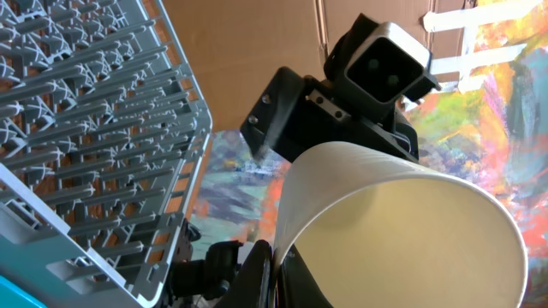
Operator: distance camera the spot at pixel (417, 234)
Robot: About 0.131 meters.
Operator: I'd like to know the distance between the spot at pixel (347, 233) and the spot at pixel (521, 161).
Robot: About 1.319 meters.
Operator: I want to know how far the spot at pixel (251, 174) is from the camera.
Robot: About 1.078 meters.
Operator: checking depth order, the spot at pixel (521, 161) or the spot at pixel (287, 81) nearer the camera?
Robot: The spot at pixel (287, 81).
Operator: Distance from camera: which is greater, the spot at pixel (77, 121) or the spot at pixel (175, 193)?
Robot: The spot at pixel (175, 193).
